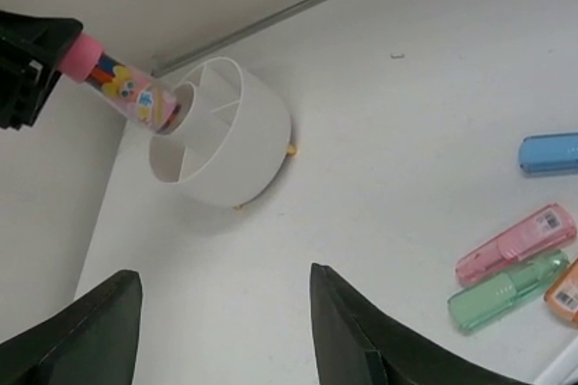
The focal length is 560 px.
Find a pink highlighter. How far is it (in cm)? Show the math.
Position in the image: (549, 228)
Endpoints: (455, 275), (570, 218)
Apparent size = √((570 - 455)² + (275 - 218)²) = 128 px
Real size ≈ 8.6 cm
Depth = focal length · real size / apparent size = 560 · 8.6 / 128 = 37.6 cm
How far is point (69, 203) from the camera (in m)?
0.886
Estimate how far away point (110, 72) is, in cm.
50.6
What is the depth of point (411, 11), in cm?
55.3
